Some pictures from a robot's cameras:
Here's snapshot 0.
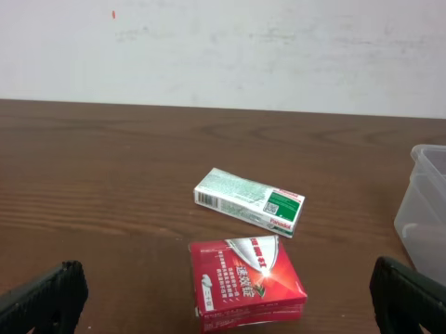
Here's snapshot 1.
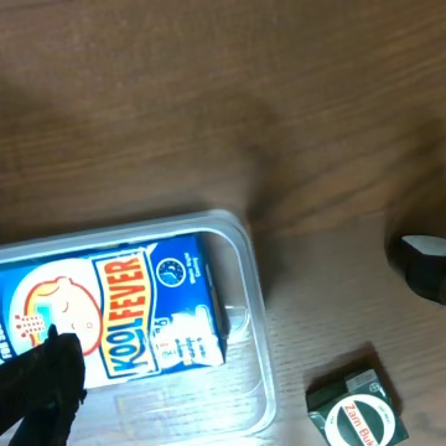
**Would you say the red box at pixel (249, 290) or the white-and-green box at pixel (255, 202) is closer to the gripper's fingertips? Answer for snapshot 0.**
red box

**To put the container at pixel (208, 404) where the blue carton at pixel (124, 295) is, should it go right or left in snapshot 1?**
left

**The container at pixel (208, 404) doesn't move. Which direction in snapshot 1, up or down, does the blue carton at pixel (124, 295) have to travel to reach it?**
down

